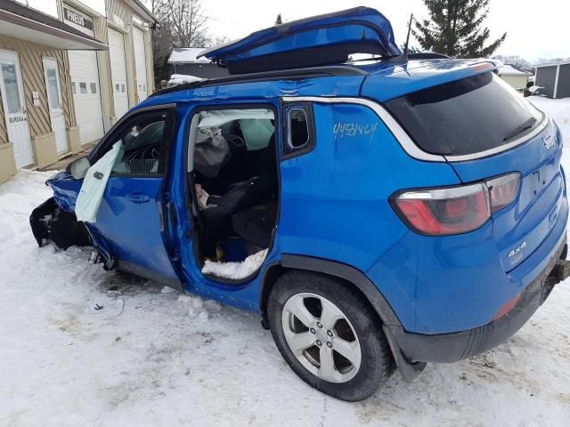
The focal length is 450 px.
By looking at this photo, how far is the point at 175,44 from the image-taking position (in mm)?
50906

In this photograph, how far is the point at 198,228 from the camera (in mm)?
3301

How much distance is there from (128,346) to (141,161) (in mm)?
1443

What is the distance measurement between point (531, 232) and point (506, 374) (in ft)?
3.23

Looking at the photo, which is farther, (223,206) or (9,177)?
(9,177)

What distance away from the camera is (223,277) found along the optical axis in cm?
316

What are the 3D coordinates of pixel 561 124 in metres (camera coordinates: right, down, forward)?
(9.66, -3.09, 15.62)

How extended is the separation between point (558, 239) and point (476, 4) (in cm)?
2756

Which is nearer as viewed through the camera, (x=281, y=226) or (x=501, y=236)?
(x=501, y=236)

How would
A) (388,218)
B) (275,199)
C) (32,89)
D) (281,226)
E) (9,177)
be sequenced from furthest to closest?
(32,89)
(9,177)
(275,199)
(281,226)
(388,218)

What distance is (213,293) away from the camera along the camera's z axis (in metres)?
3.21

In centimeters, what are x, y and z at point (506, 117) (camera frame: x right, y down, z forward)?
(119, -52, 241)

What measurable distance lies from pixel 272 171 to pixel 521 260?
200 centimetres

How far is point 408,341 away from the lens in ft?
7.18

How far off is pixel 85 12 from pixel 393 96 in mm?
14875

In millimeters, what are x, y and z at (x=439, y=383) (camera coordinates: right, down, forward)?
(922, 1018, 2670)

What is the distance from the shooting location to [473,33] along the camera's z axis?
26.3 meters

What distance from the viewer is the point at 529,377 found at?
2.70m

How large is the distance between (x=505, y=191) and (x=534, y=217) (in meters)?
0.38

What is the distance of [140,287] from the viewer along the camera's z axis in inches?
158

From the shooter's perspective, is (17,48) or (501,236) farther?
(17,48)

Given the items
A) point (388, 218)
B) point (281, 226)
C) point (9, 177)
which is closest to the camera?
point (388, 218)

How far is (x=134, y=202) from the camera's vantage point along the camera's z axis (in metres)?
3.46
